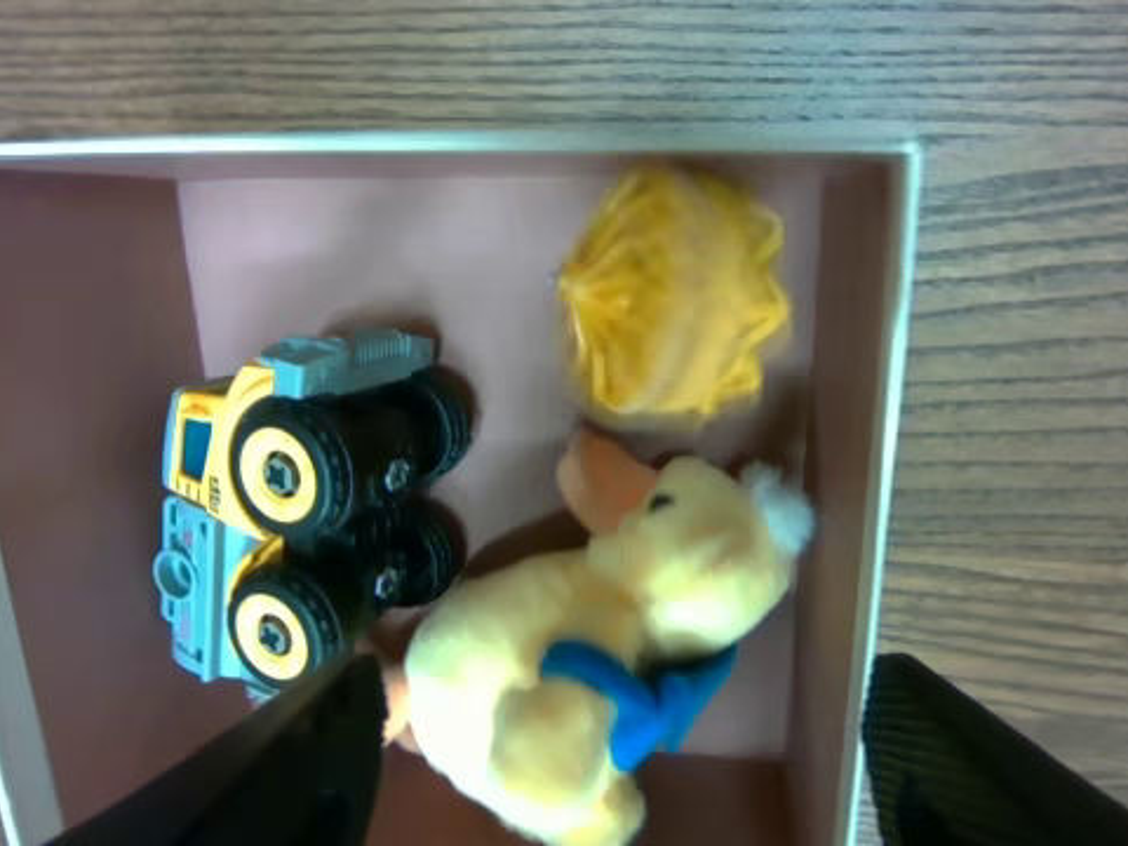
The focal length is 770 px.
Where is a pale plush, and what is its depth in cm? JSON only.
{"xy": [673, 583], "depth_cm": 18.7}
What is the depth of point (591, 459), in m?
0.213
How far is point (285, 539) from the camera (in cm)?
18.3
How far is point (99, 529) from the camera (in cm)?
20.0
